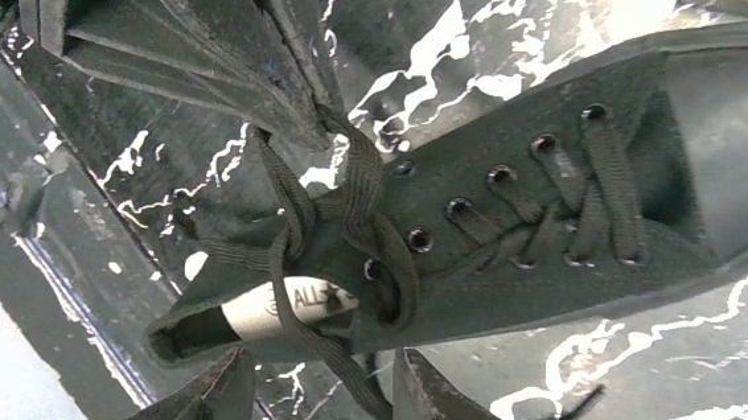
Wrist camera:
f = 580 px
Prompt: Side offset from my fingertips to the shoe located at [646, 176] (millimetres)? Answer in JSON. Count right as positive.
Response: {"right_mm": 97}

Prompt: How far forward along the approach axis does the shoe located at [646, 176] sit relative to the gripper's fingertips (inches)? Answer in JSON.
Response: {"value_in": 2.0}

